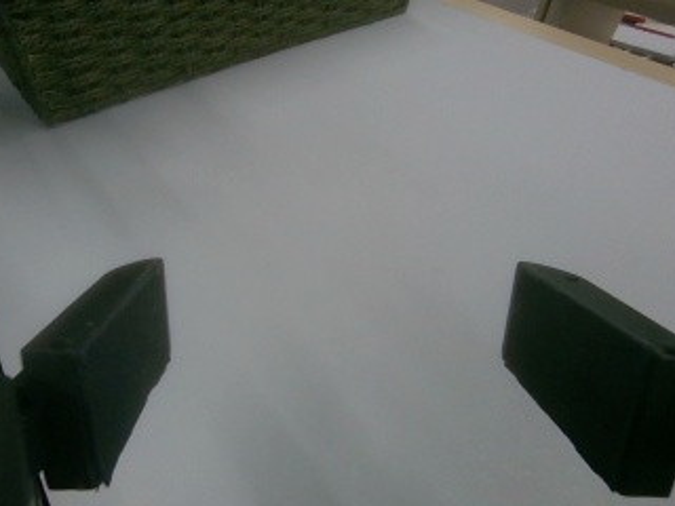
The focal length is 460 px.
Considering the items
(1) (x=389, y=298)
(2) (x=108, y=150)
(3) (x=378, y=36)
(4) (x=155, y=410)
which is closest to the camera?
(4) (x=155, y=410)

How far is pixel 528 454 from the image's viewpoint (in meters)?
0.180

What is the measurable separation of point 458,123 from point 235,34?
19.3 centimetres

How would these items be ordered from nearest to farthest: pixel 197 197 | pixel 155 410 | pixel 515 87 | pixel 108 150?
pixel 155 410 → pixel 197 197 → pixel 108 150 → pixel 515 87

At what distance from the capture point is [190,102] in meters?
0.342

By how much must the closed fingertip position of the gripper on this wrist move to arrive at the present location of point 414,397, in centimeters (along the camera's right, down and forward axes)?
(3.3, 5.3, 8.0)

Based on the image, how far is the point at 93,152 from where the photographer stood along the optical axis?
0.292 metres

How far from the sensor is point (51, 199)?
0.849 feet

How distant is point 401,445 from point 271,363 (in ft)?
0.204

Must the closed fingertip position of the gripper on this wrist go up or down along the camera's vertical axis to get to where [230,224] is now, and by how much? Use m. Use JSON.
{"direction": "up", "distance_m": 0.023}

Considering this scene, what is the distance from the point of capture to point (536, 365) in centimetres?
9.2

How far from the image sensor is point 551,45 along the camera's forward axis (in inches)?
17.63

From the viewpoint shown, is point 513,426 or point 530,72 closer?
point 513,426

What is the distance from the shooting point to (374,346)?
20.7cm

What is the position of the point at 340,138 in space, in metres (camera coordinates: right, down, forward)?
(0.002, -0.080, 0.319)

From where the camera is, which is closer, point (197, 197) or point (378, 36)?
point (197, 197)

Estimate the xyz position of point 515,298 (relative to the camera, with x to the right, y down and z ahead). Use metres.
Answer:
(0.036, 0.009, 0.097)

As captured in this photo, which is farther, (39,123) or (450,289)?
(39,123)

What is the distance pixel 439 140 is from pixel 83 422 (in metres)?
0.301

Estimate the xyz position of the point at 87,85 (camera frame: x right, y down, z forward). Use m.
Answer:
(-0.179, -0.120, 0.312)

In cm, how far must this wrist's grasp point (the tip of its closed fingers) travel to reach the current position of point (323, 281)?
11.9

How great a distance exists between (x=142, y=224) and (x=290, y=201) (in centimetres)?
8.5

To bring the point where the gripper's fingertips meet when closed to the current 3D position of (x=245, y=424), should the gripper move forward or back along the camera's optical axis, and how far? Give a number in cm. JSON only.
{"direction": "forward", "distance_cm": 6.5}

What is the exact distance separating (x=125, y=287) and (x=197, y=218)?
18.4cm

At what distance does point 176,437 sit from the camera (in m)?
0.172

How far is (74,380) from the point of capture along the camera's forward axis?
6.1cm

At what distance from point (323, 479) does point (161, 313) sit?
110 millimetres
